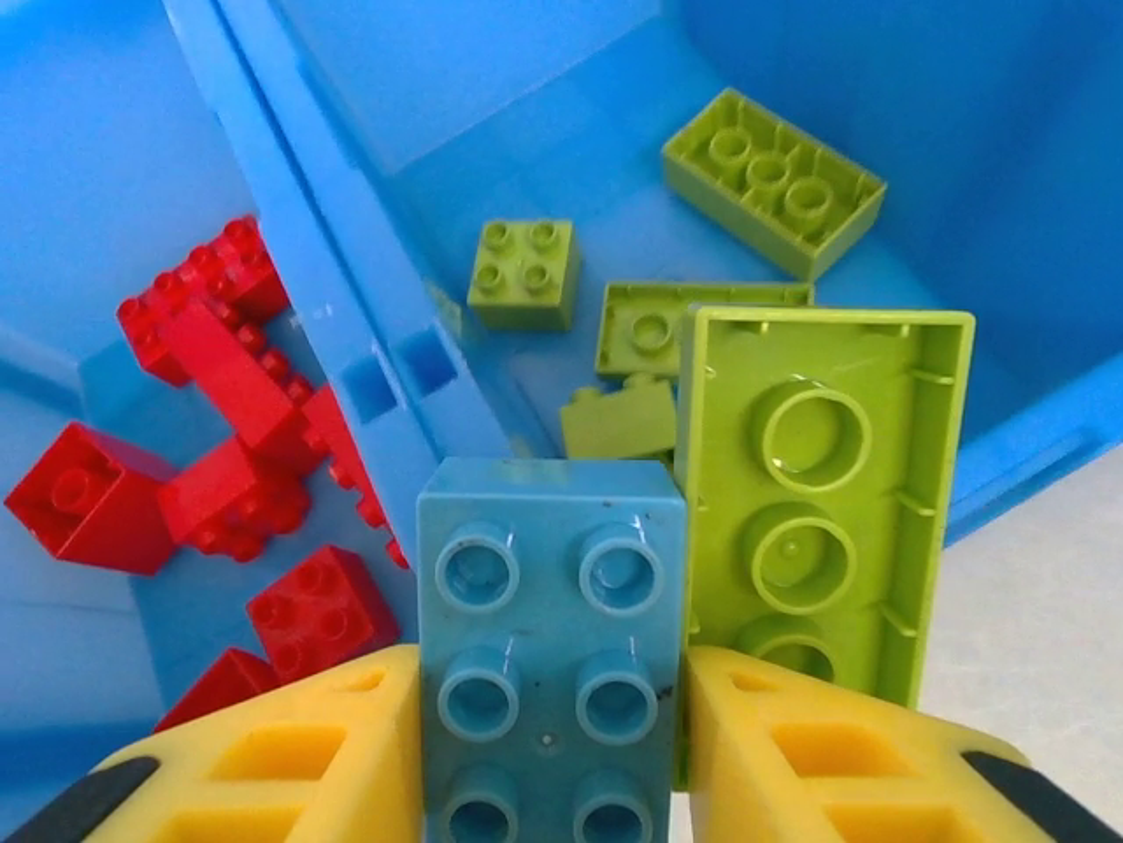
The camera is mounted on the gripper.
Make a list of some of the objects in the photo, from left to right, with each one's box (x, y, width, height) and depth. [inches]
1. blue plastic bin: [0, 0, 1123, 832]; 10.1 in
2. red toy brick: [5, 422, 170, 152]; 8.1 in
3. red toy brick: [154, 648, 125, 84]; 7.7 in
4. red toy brick: [158, 439, 153, 123]; 8.1 in
5. red toy brick: [161, 300, 164, 176]; 8.5 in
6. red toy brick: [247, 546, 153, 135]; 7.7 in
7. red toy brick: [304, 386, 103, 181]; 8.2 in
8. green toy brick: [469, 220, 112, 110]; 8.7 in
9. green toy brick: [560, 374, 116, 86]; 7.3 in
10. green toy brick: [597, 281, 215, 98]; 8.5 in
11. green toy brick: [663, 90, 223, 191]; 8.4 in
12. green toy brick: [674, 307, 300, 399]; 3.4 in

